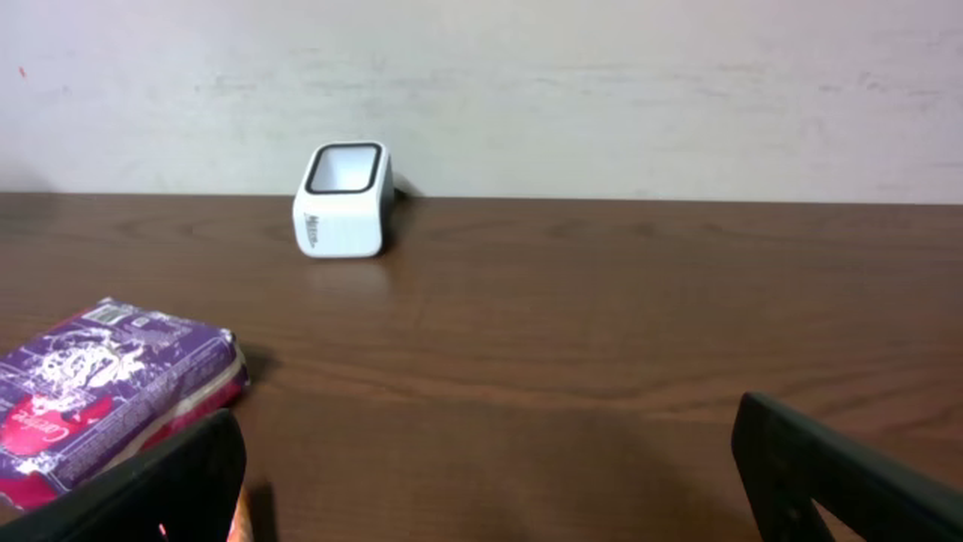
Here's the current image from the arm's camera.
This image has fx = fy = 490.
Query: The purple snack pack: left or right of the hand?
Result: Left.
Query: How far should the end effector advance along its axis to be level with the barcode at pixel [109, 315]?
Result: 215 mm.
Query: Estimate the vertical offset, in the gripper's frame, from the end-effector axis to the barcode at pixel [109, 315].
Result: 96 mm down.
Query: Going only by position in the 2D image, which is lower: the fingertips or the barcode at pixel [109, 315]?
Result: The fingertips.
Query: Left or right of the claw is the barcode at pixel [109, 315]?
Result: Left.
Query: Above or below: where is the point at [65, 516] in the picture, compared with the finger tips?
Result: Below.
